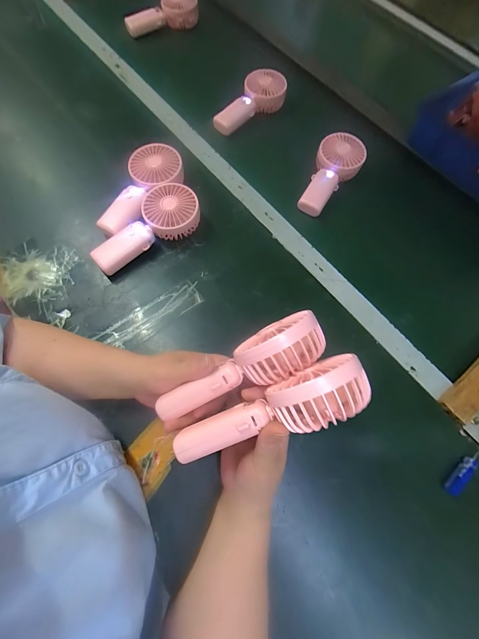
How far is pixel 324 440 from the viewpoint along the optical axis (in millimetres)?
372

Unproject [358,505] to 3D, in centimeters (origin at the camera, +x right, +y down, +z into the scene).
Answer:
(15.3, 23.9, 35.1)

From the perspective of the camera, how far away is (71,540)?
19.9 centimetres

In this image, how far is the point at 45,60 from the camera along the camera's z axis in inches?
26.51

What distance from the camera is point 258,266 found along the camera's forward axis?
0.446 meters

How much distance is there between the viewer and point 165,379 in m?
0.287

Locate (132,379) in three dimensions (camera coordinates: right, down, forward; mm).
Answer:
(-116, 65, 296)

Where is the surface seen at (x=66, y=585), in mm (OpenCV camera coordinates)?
(-113, 173, 178)

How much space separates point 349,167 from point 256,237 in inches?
8.62

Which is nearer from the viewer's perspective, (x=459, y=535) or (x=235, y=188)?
(x=459, y=535)

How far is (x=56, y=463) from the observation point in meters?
0.227

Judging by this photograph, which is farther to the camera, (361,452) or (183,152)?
(183,152)

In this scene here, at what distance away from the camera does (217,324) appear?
0.415 m

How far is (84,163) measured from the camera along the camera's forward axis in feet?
2.791

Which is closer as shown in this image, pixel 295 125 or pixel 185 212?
pixel 185 212

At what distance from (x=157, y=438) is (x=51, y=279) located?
284 mm

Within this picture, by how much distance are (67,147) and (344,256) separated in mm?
861

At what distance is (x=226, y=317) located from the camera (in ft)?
1.377

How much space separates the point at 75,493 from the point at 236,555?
16.0cm

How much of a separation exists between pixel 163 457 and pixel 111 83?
0.777 metres

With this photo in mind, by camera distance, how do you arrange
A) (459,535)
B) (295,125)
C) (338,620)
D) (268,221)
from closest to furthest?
(338,620) < (459,535) < (268,221) < (295,125)

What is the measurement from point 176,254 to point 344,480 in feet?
1.333

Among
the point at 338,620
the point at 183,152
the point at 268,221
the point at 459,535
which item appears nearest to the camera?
the point at 338,620
